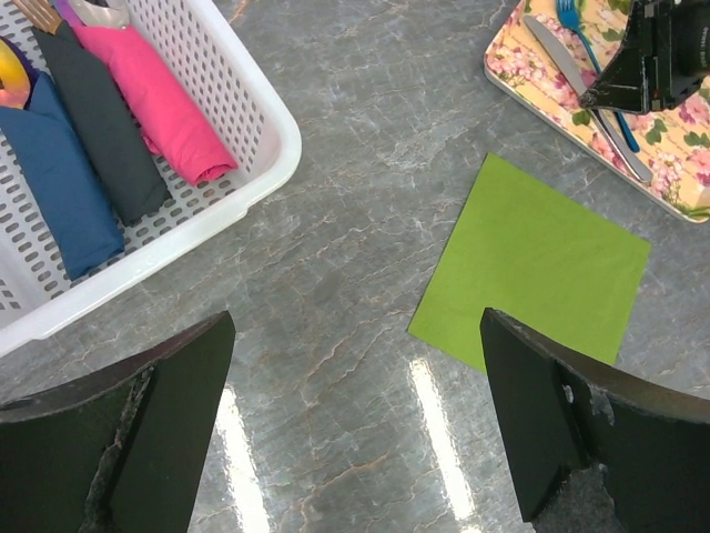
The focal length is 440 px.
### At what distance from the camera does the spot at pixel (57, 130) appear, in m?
0.344 meters

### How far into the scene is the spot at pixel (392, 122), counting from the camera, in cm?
42.9 centimeters

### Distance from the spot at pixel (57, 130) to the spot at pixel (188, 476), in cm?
34.7 centimeters

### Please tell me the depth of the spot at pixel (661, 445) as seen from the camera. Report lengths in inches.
2.4 inches

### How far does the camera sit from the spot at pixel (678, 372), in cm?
43.0 centimeters

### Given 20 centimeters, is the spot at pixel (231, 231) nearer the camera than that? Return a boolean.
false

